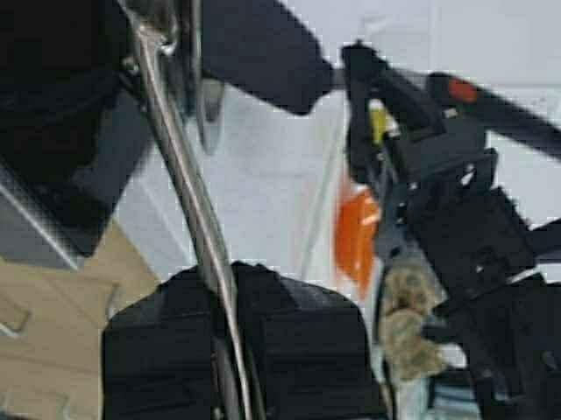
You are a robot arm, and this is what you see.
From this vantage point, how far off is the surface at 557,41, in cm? 105.0
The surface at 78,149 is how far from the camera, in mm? 270
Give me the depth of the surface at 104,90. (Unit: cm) 28.5
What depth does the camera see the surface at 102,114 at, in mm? 285
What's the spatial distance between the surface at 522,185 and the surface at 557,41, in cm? 36.8
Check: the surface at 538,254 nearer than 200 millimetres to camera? No
